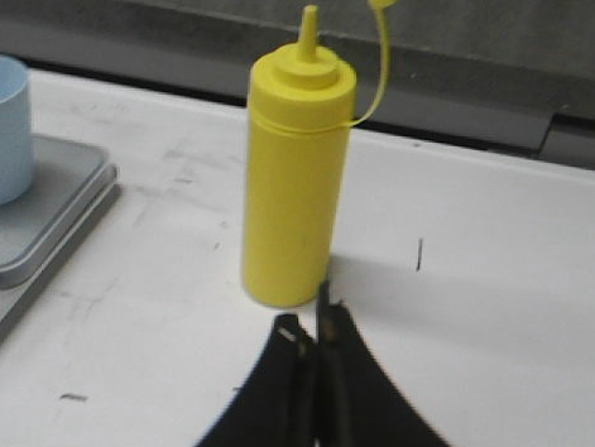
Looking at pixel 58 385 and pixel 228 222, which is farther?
pixel 228 222

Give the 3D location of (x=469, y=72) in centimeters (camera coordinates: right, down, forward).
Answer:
(15.4, -13.5, 55.1)

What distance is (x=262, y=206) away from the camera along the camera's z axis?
38.5 cm

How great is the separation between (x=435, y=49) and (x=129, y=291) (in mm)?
335

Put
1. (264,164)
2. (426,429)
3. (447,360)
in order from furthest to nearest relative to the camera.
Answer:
1. (447,360)
2. (264,164)
3. (426,429)

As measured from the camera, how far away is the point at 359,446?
7.3cm

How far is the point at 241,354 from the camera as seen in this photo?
0.404 m

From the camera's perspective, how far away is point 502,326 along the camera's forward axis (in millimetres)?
437

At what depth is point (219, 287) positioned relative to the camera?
1.460ft

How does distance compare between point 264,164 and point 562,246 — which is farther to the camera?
point 562,246

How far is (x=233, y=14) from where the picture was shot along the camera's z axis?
574 mm

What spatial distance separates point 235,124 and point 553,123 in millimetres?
302

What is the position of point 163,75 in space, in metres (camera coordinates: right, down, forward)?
(-0.137, -0.152, 0.632)

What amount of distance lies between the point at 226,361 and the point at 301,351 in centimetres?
31.2

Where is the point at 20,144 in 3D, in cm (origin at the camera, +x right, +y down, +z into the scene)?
(-18.4, -5.3, 41.6)

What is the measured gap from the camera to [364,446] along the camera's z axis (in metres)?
0.072

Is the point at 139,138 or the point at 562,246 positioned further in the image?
the point at 139,138

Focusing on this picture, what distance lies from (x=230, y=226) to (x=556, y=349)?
0.251 metres

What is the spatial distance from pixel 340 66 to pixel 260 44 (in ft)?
0.782

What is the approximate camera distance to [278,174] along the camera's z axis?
14.27 inches

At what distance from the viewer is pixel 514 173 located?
57.9 cm

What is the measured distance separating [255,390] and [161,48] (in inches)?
22.51

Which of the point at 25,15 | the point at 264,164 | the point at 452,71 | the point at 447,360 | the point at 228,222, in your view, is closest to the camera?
the point at 264,164
